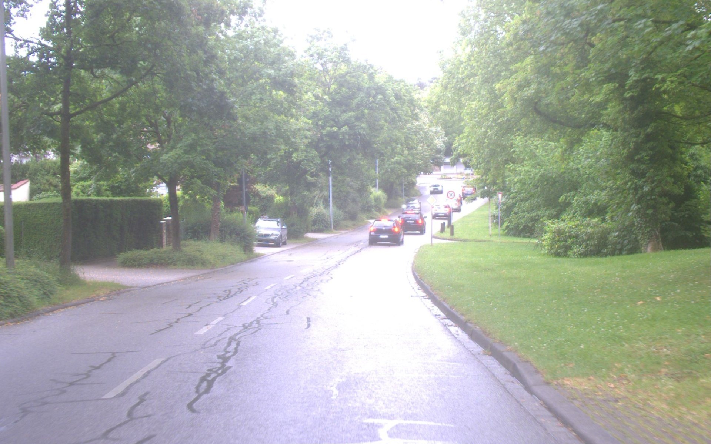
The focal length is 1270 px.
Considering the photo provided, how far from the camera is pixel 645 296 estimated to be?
16.1 meters

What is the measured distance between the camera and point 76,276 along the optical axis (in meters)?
30.6

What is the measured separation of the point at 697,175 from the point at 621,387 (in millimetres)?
34820

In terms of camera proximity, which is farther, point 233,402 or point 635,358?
point 635,358

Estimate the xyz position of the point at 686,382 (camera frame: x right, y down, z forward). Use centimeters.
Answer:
(283, 139, 1079)

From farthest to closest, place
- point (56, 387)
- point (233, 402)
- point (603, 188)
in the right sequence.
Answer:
point (603, 188) → point (56, 387) → point (233, 402)

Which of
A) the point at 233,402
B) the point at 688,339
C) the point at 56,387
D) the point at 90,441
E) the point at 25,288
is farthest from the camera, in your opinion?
the point at 25,288

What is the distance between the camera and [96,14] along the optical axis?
33.1m

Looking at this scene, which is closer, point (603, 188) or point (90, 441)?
point (90, 441)

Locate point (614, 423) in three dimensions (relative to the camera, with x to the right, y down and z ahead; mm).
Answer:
(1874, 1470, 9110)

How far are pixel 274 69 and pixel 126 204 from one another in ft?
38.6

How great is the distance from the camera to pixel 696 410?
31.3 feet

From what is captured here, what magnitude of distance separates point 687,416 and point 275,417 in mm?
3067

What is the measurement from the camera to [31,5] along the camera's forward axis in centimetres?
2741

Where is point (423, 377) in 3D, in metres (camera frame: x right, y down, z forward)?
(0.66, 1.50, 11.97)

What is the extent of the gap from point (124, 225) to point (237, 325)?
34340 millimetres

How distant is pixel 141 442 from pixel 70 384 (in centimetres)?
342

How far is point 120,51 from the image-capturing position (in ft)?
102

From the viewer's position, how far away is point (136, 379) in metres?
11.8

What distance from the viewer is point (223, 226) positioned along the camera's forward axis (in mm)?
54544

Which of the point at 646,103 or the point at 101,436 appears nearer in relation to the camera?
the point at 101,436

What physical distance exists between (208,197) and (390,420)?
49.2m

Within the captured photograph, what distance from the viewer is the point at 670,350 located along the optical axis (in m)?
12.0
